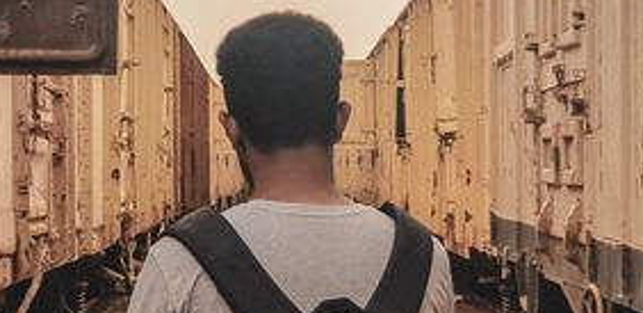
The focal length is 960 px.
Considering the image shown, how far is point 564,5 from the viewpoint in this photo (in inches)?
236

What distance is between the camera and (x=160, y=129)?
14987mm

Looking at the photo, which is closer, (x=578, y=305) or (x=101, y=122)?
(x=578, y=305)

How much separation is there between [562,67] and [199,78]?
1770 cm

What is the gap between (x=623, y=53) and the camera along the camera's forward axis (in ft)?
16.3

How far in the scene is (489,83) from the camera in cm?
841

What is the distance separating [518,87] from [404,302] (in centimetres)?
571

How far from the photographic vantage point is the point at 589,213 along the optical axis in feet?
18.0

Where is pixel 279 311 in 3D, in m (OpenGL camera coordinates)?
(-0.06, -0.23, -1.41)

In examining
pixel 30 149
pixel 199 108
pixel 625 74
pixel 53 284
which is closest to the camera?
pixel 625 74

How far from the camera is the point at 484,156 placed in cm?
891

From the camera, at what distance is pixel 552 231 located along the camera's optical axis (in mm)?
6172

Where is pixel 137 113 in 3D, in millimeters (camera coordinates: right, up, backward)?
(-2311, 544, -11972)

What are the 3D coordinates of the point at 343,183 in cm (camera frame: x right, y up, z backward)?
(53, -69, -2421)

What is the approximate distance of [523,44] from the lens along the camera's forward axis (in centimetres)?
696

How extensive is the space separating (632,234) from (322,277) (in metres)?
3.73

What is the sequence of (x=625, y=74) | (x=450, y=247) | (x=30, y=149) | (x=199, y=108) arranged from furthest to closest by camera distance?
(x=199, y=108), (x=450, y=247), (x=30, y=149), (x=625, y=74)

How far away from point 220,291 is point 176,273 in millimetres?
81

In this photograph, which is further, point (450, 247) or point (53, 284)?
point (450, 247)

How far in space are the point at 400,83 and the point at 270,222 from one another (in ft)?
53.9

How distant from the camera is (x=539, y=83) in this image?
6562 millimetres

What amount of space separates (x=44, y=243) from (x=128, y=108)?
4.33 meters

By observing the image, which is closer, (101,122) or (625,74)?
(625,74)
